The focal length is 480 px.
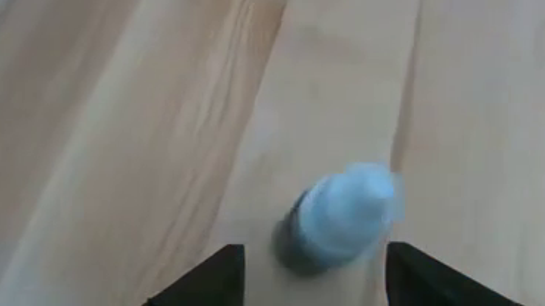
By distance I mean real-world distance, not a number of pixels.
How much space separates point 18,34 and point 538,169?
165mm

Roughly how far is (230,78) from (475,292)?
96mm

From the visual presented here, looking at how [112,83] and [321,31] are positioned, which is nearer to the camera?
[112,83]

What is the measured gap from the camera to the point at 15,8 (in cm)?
14.6

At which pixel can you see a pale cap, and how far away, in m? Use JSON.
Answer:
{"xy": [335, 218], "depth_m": 0.110}

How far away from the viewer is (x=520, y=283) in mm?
134

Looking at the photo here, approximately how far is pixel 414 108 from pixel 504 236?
4.8cm

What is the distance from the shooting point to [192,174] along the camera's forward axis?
5.21 inches

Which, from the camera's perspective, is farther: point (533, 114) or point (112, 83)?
point (533, 114)

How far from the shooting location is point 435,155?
14.8 centimetres

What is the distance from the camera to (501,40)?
173mm

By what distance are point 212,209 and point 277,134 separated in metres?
0.030

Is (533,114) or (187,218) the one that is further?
(533,114)

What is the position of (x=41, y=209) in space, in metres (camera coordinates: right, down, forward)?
(-0.059, 0.015, 0.122)

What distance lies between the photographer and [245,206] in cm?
13.1

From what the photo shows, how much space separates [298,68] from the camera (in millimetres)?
153

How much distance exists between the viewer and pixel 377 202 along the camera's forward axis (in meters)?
0.106

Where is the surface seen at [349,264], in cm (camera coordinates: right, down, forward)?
(2.1, 3.0, 12.8)
